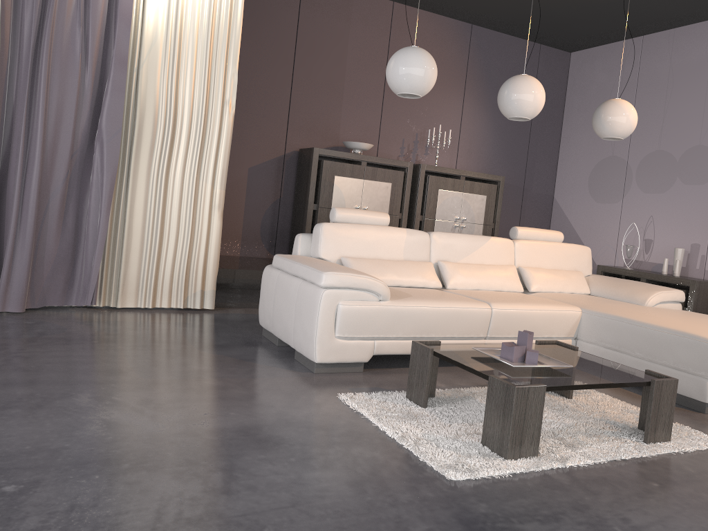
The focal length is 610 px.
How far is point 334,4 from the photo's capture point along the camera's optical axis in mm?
5955

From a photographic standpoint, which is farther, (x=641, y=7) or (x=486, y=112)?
(x=486, y=112)

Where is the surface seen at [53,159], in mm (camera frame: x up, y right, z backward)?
(472, -1870, -3813)

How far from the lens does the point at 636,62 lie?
652 cm

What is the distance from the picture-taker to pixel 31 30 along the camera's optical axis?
12.1ft

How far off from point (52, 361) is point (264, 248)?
308 centimetres

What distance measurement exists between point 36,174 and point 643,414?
357 cm

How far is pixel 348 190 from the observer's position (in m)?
5.73

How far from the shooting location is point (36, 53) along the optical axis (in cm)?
375

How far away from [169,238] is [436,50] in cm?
368

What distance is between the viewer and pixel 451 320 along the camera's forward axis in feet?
11.2

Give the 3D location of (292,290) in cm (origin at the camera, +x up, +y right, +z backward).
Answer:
(-31, -34, -338)

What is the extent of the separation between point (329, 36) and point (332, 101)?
2.02ft

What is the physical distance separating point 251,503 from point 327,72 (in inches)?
191

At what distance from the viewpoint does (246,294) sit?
4761 millimetres

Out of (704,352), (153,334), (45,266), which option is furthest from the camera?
(45,266)

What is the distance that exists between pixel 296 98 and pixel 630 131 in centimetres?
299

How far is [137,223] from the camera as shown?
13.8 ft

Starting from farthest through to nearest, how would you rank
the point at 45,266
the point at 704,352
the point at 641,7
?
the point at 641,7, the point at 45,266, the point at 704,352

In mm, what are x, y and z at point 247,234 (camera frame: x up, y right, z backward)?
(11, -1005, -5761)

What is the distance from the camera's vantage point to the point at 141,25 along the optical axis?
162 inches

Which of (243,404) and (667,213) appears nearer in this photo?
(243,404)

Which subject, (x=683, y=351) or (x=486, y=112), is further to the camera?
(x=486, y=112)
